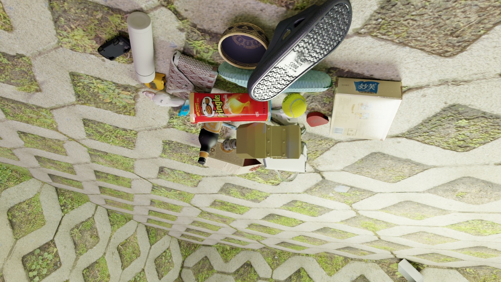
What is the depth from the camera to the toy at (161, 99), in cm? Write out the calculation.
Edge pixels: (143, 91), (182, 105)
Real span parallel to the image plane ≈ 12.4 cm
Span in pixels = sqrt((182 - 143)^2 + (105 - 91)^2) = 41 px
Focal length ≈ 360 px
Distance from the camera = focal length * real span / span in pixels = 360 * 12.4 / 41 = 108.9 cm
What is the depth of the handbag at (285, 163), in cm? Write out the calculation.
Edge pixels: (264, 167), (307, 149)
Real span parallel to the image plane ≈ 16.3 cm
Span in pixels = sqrt((307 - 264)^2 + (167 - 149)^2) = 47 px
Distance from the camera = focal length * real span / span in pixels = 360 * 16.3 / 47 = 124.9 cm
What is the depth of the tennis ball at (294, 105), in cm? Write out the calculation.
Edge pixels: (281, 105), (306, 105)
Real span parallel to the image plane ≈ 6.7 cm
Span in pixels = 306 - 281 = 25 px
Distance from the camera = focal length * real span / span in pixels = 360 * 6.7 / 25 = 96.5 cm
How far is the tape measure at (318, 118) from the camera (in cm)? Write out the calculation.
Edge pixels: (306, 119), (328, 119)
Real span parallel to the image plane ≈ 6.5 cm
Span in pixels = 328 - 306 = 22 px
Distance from the camera = focal length * real span / span in pixels = 360 * 6.5 / 22 = 106.4 cm
